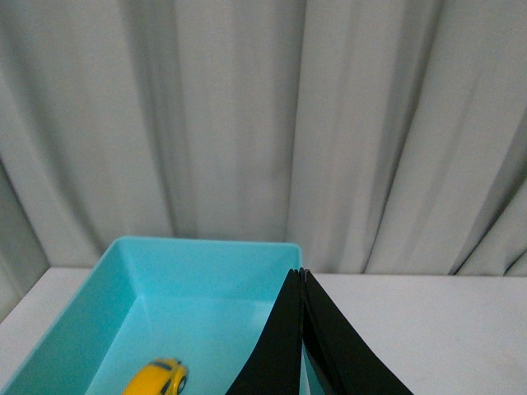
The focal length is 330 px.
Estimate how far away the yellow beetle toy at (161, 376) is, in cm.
35.5
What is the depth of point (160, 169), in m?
0.408
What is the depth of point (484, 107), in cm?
34.6
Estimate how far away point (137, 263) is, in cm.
43.9
